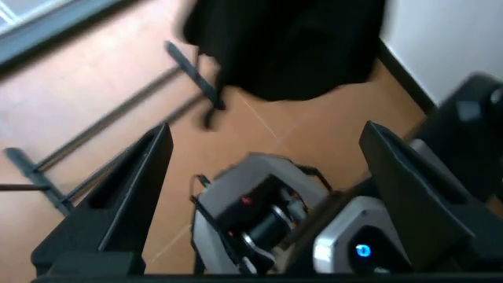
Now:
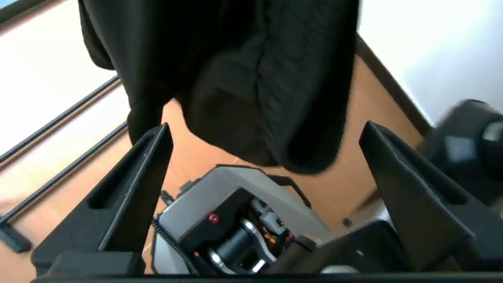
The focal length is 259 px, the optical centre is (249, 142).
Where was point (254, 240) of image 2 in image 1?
[282, 225]
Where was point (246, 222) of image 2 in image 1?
[275, 208]
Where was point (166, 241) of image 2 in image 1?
[205, 218]
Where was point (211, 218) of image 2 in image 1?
[244, 200]
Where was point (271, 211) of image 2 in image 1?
[298, 198]
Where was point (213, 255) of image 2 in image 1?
[245, 236]
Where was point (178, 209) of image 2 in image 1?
[215, 191]
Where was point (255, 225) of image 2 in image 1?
[283, 211]
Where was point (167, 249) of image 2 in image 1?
[205, 226]
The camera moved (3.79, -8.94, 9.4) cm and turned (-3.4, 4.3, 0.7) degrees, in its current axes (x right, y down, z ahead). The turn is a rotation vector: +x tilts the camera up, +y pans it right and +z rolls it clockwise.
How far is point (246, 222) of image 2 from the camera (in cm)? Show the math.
In image 1: (275, 208)
Lens distortion: small
Without the rotation = (275, 208) rotated by (3.4, -4.3, -0.7) degrees = (256, 191)
Parallax in y = 191 − 222 = -31 px
Pixels from centre = 191 − 142 = 49 px
Depth = (focal length × move down − pixels from centre × move ahead) / parallax = (259 × (-8.94) − 49 × 9.4) / (-31) = (-2315.46 − 460.6) / (-31) = -2776.06 / (-31) = 89.6 cm
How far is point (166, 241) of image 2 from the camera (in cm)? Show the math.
In image 1: (205, 218)
Lens distortion: small
Without the rotation = (205, 218) rotated by (3.4, -4.3, -0.7) degrees = (186, 203)
Parallax in y = 203 − 241 = -38 px
Pixels from centre = 203 − 142 = 61 px
Depth = (focal length × move down − pixels from centre × move ahead) / parallax = (259 × (-8.94) − 61 × 9.4) / (-38) = (-2315.46 − 573.4) / (-38) = -2888.86 / (-38) = 76.0 cm
